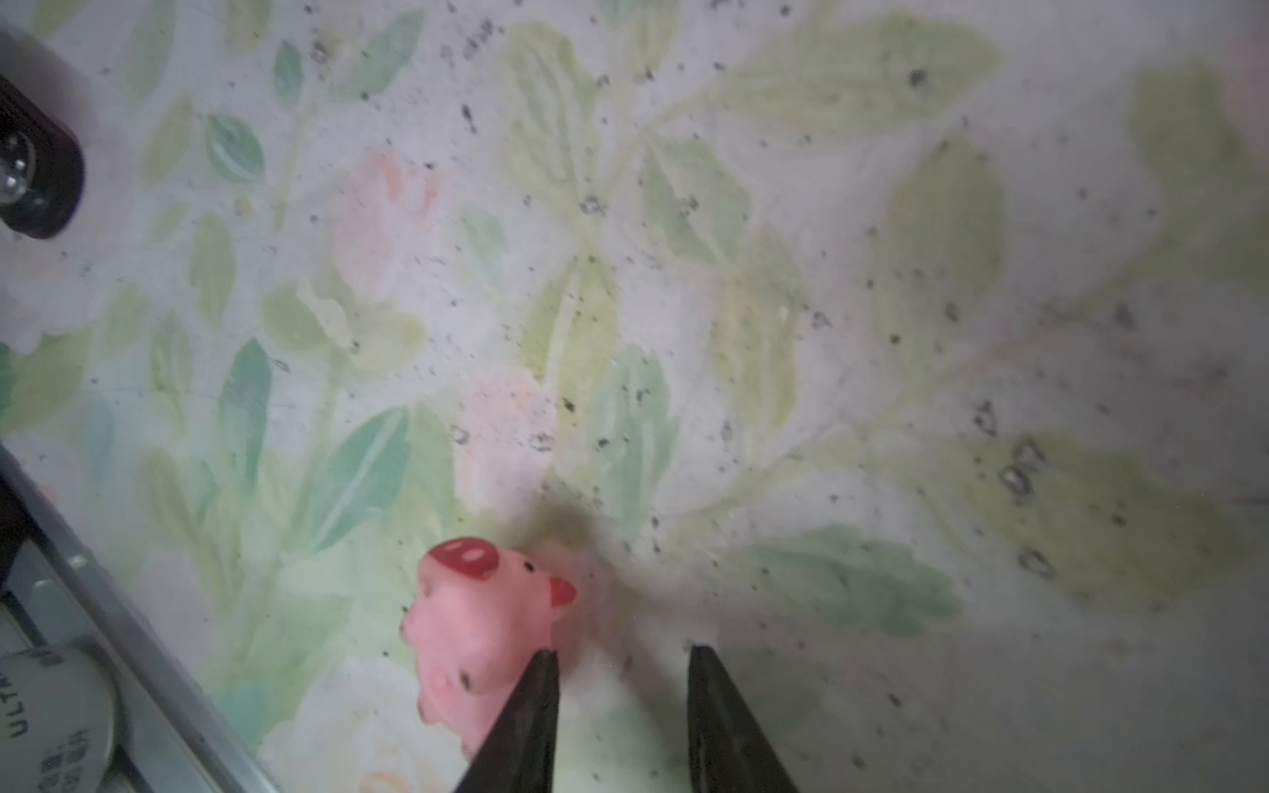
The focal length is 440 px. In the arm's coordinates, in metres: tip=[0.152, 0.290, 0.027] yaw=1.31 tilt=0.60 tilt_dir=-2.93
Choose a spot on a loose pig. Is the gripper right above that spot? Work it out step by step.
Loose pig: pixel (481, 633)
Where the gripper would land: (638, 638)
Error right in the picture: about -0.024 m
Error up in the picture: about 0.010 m
Picture right, in the arm's axes = (cos(yaw), sin(yaw)) = (cos(1.31), sin(1.31)) = (0.258, 0.966)
Picture up, in the arm's axes = (-sin(yaw), cos(yaw)) = (-0.966, 0.258)
Move = error right * picture right + error up * picture up = -0.024 * (0.258, 0.966) + 0.010 * (-0.966, 0.258) = (-0.016, -0.021) m
Goal = tip + move = (0.152, 0.290) + (-0.016, -0.021) = (0.136, 0.269) m
Length of the move = sqrt((-0.016)^2 + (-0.021)^2) = 0.026 m
Lined up (within 0.02 m)? 0.026 >= 0.02, so no
